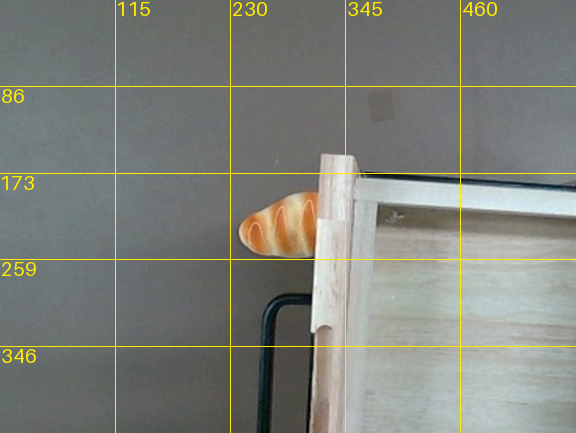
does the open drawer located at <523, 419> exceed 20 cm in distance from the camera yes
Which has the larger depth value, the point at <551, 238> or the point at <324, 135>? The point at <324, 135>.
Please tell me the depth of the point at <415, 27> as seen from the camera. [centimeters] It's about 61.2 cm away.
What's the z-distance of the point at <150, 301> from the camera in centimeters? 64.4 cm or so.
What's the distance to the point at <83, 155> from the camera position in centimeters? About 65.5 cm.
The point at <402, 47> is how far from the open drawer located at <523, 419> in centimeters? Best guess: 38.2 cm.
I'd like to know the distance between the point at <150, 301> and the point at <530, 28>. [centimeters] Approximately 47.1 cm.
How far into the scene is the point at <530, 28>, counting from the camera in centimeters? Maybe 59.7 cm.
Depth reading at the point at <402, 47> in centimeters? About 61.3 cm.
